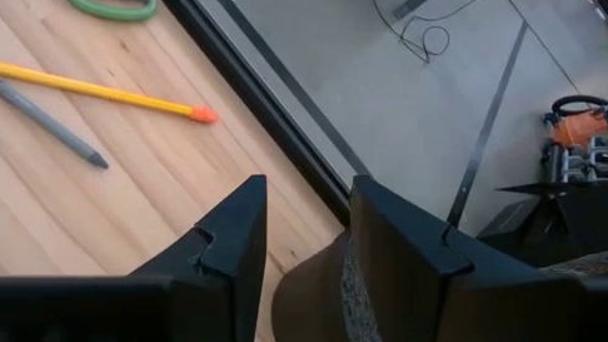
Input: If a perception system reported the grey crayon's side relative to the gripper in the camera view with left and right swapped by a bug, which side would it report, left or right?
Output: right
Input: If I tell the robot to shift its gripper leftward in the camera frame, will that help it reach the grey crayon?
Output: yes
